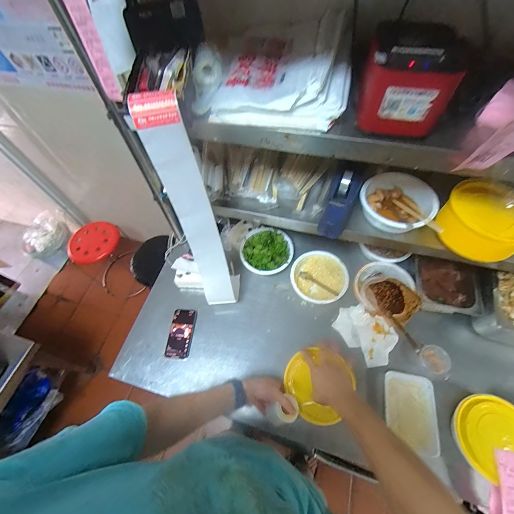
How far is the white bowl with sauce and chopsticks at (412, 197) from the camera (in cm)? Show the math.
Edge pixels: (360, 201), (439, 201)
True size across the line of sight: about 19.6 cm
Size in pixels = 439 - 360 = 79 px
Focal length: about 260 px
Depth = focal length * true size / size in pixels = 260 * 19.6 / 79 = 64.5 cm
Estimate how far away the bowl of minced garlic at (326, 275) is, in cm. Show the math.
Edge pixels: (289, 277), (349, 277)
True size across the line of sight: about 18.6 cm
Size in pixels = 349 - 289 = 60 px
Depth = focal length * true size / size in pixels = 260 * 18.6 / 60 = 80.6 cm
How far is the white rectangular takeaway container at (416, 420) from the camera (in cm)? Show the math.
Edge pixels: (410, 374), (418, 455)
True size across the line of sight: about 19.9 cm
Size in pixels = sqrt((418 - 410)^2 + (455 - 374)^2) = 81 px
Depth = focal length * true size / size in pixels = 260 * 19.9 / 81 = 63.9 cm
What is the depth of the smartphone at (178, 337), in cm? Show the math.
Edge pixels: (186, 309), (175, 359)
True size across the line of sight: about 15.4 cm
Size in pixels = sqrt((186 - 175)^2 + (359 - 309)^2) = 51 px
Depth = focal length * true size / size in pixels = 260 * 15.4 / 51 = 78.5 cm
